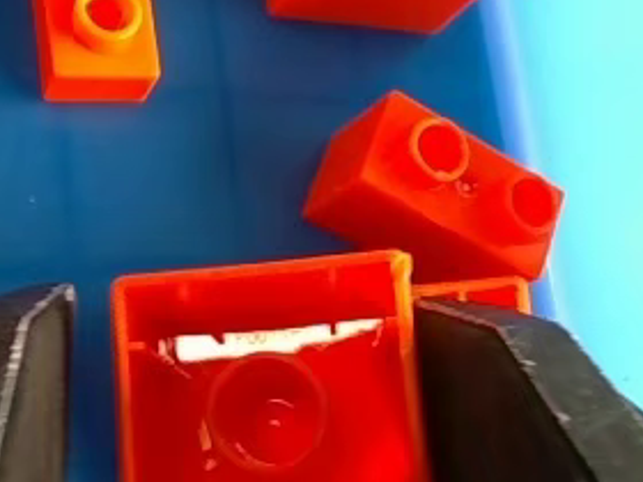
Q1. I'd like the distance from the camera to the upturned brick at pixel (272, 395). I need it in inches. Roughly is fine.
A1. Estimated at 4 in.

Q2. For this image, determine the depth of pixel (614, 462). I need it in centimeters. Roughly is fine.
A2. About 7 cm.

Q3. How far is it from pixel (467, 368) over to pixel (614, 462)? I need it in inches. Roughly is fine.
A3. I'd say 1 in.

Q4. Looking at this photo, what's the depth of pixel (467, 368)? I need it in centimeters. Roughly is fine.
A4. Approximately 10 cm.

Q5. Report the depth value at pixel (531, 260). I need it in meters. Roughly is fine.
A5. Approximately 0.13 m.

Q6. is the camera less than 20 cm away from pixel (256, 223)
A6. yes

